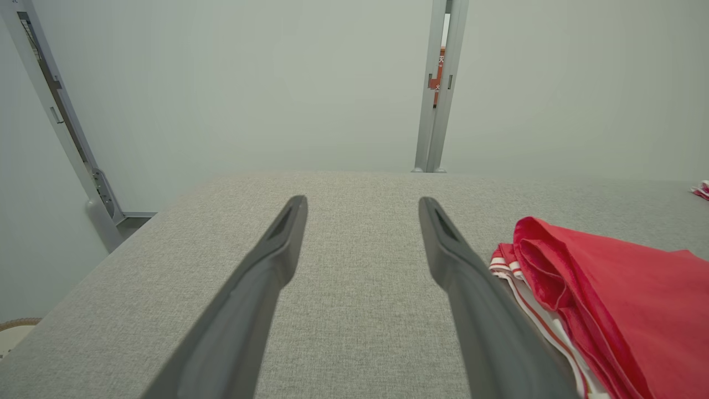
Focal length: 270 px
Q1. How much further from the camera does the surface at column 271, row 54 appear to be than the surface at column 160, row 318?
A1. The surface at column 271, row 54 sits deeper in the scene than the surface at column 160, row 318, by 0.43 m.

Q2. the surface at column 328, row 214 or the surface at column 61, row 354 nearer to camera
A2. Depth-wise, of the surface at column 328, row 214 and the surface at column 61, row 354, the nearer is the surface at column 61, row 354.

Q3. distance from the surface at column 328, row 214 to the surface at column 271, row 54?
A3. A straight line from the surface at column 328, row 214 to the surface at column 271, row 54 would be 0.51 m long.

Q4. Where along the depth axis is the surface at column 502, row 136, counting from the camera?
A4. Measured from the camera, the surface at column 502, row 136 is 0.75 m away.

